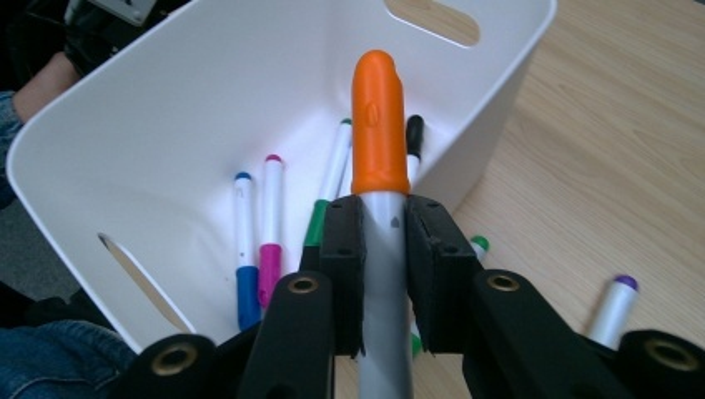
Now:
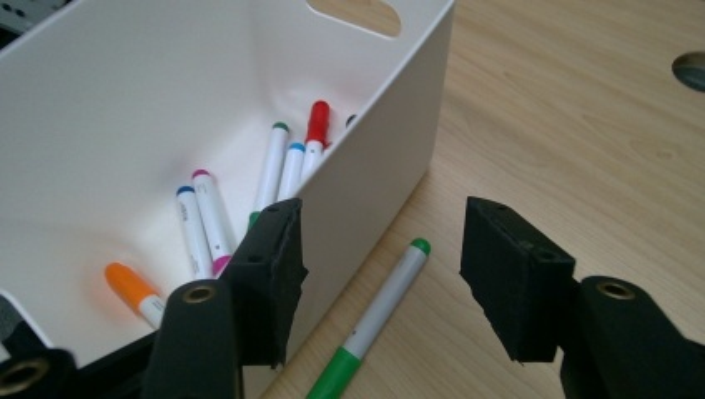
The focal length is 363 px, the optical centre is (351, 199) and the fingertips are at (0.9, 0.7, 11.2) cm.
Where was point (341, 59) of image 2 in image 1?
[413, 61]
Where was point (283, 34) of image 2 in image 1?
[359, 35]
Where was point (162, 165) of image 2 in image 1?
[232, 150]
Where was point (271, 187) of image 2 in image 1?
[337, 176]
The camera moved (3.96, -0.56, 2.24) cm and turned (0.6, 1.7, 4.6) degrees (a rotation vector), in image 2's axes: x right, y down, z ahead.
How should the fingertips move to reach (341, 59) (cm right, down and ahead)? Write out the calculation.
Match in image 1: (413, 61)
Lens distortion: small
Without the rotation = (413, 61) rotated by (-0.6, -1.7, -4.6) degrees = (391, 62)
Disparity in x = 391 - 341 = 50 px
Pixels from centre = 391 - 351 = 40 px
Depth = (focal length * move right - pixels from centre * move ahead) / disparity = (363 * 3.96 - 40 * 2.24) / 50 = (1437.48 - 89.6) / 50 = 1347.88 / 50 = 27.0 cm
Right of the camera = (x - centre x) * depth / focal length = (341 - 351) * 27.0 / 363 = -0.7 cm
Down from the camera = (y - centre y) * depth / focal length = (59 - 199) * 27.0 / 363 = -10.4 cm
From the fingertips = (right, down, depth) - fingertips = (-0.7, -10.4, 27.0) - (0.9, 0.7, 11.2) = (-1.6, -11.1, 15.8) cm
Between the fingers? no
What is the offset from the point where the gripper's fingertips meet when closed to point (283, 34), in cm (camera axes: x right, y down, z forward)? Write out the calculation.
Match in image 1: (359, 35)
Lens distortion: small
Without the rotation = (359, 35) rotated by (-0.6, -1.7, -4.6) degrees = (335, 40)
Disparity in x = 335 - 283 = 52 px
Pixels from centre = 335 - 351 = -16 px
Depth = (focal length * move right - pixels from centre * move ahead) / disparity = (363 * 3.96 - (-16) * 2.24) / 52 = (1437.48 - (-35.84)) / 52 = 1473.32 / 52 = 28.3 cm
Right of the camera ~ -5.4 cm
Down from the camera ~ -13.0 cm
From the fingertips = (right, down, depth) - fingertips = (-5.4, -13.0, 28.3) - (0.9, 0.7, 11.2) = (-6.3, -13.7, 17.1) cm
Between the fingers? no
